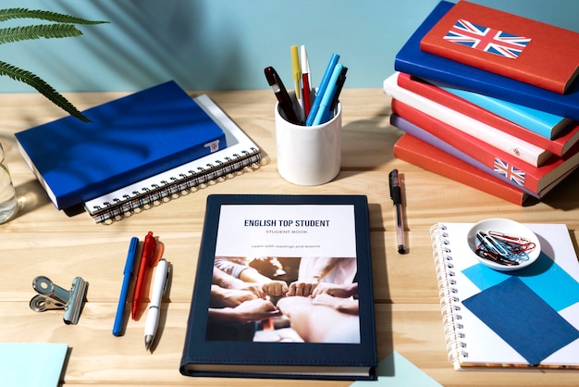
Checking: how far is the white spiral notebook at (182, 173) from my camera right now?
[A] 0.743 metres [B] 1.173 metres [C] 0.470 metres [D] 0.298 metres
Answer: B
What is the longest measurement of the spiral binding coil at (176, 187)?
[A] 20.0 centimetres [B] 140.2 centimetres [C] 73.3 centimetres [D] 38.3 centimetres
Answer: A
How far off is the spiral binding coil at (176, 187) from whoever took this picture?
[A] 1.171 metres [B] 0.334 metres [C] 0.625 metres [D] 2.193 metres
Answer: A
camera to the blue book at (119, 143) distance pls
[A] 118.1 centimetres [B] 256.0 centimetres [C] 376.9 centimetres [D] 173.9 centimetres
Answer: A
